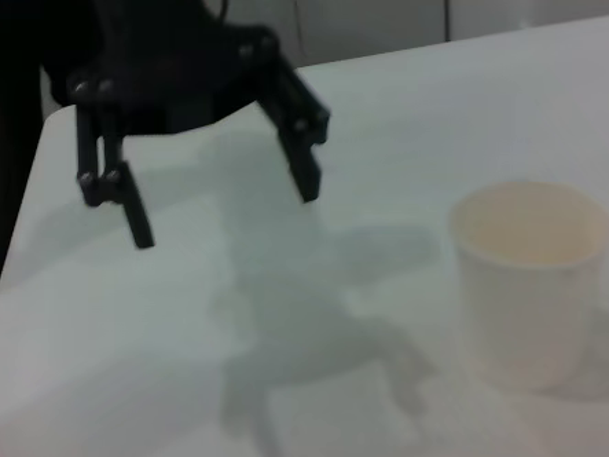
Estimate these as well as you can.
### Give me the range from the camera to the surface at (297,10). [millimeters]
2180 millimeters

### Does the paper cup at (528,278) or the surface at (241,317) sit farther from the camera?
the surface at (241,317)

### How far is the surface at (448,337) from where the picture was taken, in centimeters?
45.3 centimeters

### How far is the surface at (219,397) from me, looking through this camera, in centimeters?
43.2 centimeters

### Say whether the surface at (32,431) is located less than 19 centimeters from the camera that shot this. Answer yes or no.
no

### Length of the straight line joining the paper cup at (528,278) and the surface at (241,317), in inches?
7.1 inches

